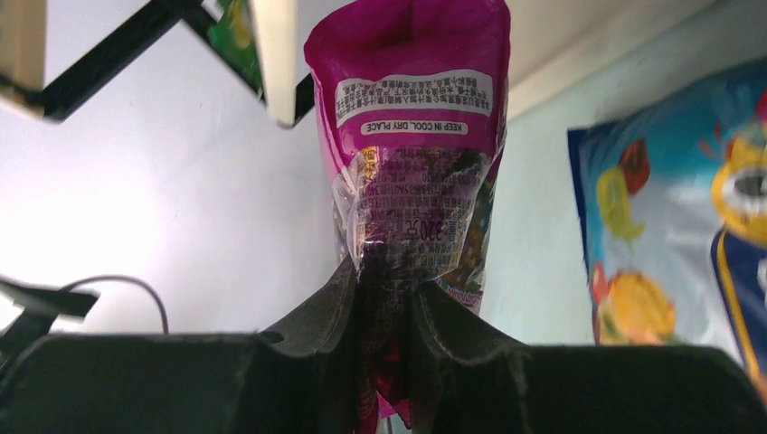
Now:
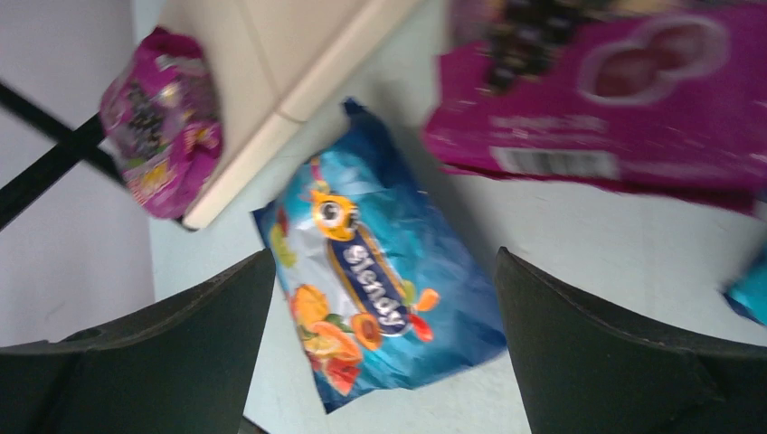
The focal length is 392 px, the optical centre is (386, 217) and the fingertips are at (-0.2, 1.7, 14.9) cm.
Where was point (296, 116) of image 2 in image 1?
out of view
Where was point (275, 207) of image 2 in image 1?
[619, 139]
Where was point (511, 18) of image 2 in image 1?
out of view
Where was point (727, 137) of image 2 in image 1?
out of view
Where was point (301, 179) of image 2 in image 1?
[717, 115]
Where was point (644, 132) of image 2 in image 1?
out of view
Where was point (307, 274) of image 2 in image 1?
[655, 264]
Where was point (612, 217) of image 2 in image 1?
out of view
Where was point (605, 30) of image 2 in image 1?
out of view
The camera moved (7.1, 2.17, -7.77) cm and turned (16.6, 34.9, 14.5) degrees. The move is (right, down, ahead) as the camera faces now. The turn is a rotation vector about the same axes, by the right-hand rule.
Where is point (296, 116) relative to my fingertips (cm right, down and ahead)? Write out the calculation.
In image 1: out of view, so can't triangulate
Depth by eye ≈ 33.3 cm
Right of the camera = (x - centre x) · depth / focal length = (296 - 386) · 33.3 / 392 = -7.6 cm
Down from the camera = (y - centre y) · depth / focal length = (116 - 217) · 33.3 / 392 = -8.6 cm
Offset = (right, down, depth) - fingertips = (-7.6, -8.6, 33.3) - (-0.2, 1.7, 14.9) = (-7.4, -10.3, 18.4) cm
Between the fingers? no
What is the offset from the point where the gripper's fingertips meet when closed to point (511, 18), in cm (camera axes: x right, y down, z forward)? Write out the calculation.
In image 1: out of view, so can't triangulate
Depth by eye ≈ 15.7 cm
Right of the camera ≈ 5.1 cm
Down from the camera ≈ -8.1 cm
Offset = (right, down, depth) - fingertips = (5.1, -8.1, 15.7) - (-0.2, 1.7, 14.9) = (5.3, -9.8, 0.8) cm
Between the fingers? no
